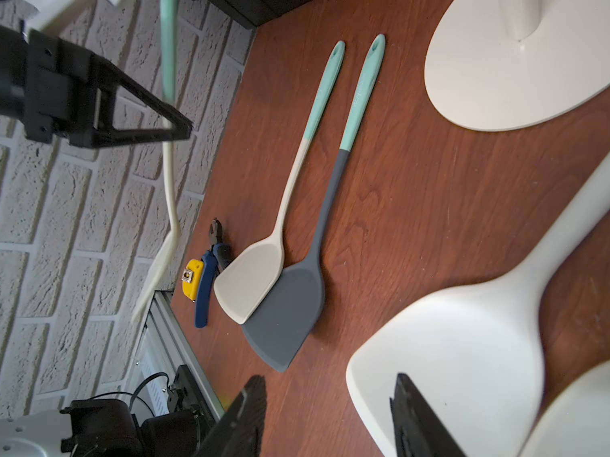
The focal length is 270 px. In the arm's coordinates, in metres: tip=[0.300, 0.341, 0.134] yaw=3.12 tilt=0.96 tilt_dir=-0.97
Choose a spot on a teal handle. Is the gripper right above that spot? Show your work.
Teal handle: at (371, 66)
Where the gripper would land: (433, 359)
Offset right in the picture: about -0.041 m
Offset up in the picture: about 0.245 m
Picture right, in the arm's axes = (cos(yaw), sin(yaw)) = (cos(3.12), sin(3.12)) = (-1.000, 0.022)
Picture up, in the arm's axes = (-sin(yaw), cos(yaw)) = (-0.022, -1.000)
Move = offset right * picture right + offset up * picture up = -0.041 * (-1.000, 0.022) + 0.245 * (-0.022, -1.000) = (0.036, -0.246) m
Goal = tip + move = (0.300, 0.341) + (0.036, -0.246) = (0.336, 0.095) m
Distance to move = sqrt(0.036^2 + (-0.246)^2) = 0.249 m
Lined up (within 0.02 m)? 0.249 >= 0.02, so no
